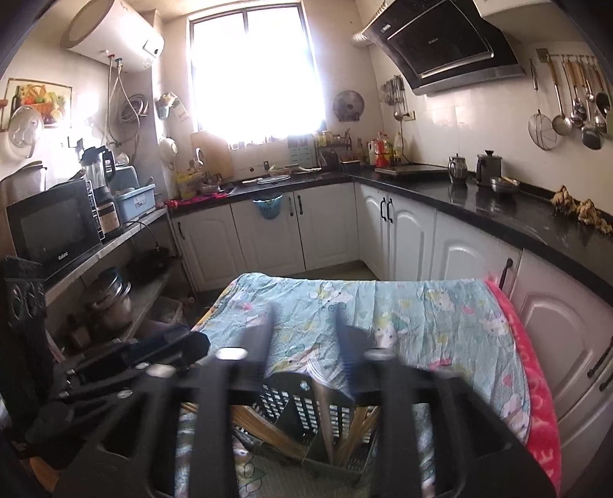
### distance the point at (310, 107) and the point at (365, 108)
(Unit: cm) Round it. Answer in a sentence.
I'd say 49 cm.

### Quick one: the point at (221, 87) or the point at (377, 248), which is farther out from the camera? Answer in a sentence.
The more distant is the point at (221, 87).

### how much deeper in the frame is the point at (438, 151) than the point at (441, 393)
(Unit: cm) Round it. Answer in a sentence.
It's 121 cm farther away.

